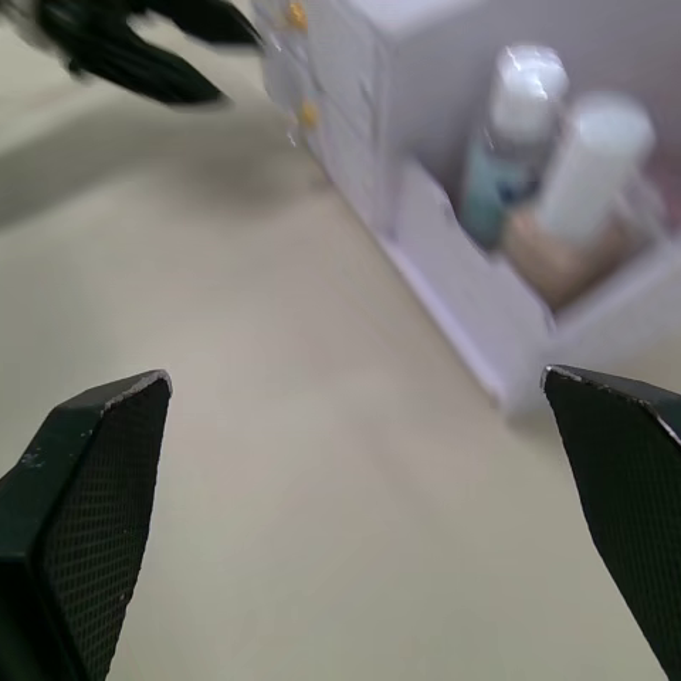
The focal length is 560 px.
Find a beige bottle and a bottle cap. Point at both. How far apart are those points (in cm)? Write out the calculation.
Beige bottle: at (565, 241), depth ~ 20.1 cm
Bottle cap: at (529, 88), depth ~ 19.3 cm
Difference in the image plane ~ 5.4 cm
Depth difference = 20.1 - 19.3 = 0.8 cm
Distance = sqrt(difference in the image plane**2 + depth difference**2) = sqrt(5.4**2 + 0.8**2) = 5.5 cm
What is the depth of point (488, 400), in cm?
25.8
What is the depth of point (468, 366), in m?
0.26
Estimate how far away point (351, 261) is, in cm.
30.3
